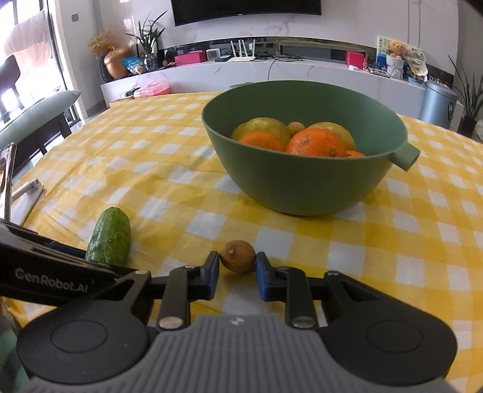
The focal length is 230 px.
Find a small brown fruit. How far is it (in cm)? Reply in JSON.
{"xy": [237, 256], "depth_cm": 14.0}
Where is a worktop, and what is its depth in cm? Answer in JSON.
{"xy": [150, 169], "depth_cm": 27.5}
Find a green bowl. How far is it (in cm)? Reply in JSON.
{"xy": [302, 181], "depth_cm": 14.3}
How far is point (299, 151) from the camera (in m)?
0.144
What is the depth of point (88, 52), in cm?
172.5
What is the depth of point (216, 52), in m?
1.618
